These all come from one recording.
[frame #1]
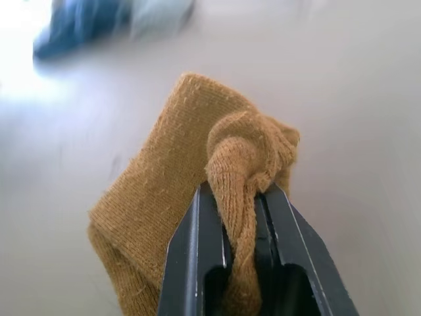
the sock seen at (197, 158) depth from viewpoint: 11cm
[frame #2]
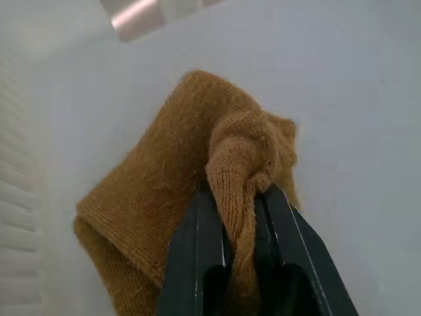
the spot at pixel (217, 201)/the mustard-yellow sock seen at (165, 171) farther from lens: the mustard-yellow sock seen at (165, 171)
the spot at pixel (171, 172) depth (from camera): 10cm
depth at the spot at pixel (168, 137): 10cm
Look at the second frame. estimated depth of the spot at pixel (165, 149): 10cm
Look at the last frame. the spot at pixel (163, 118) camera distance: 11cm
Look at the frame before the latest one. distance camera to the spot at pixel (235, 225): 6cm
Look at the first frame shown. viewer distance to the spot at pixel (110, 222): 10cm
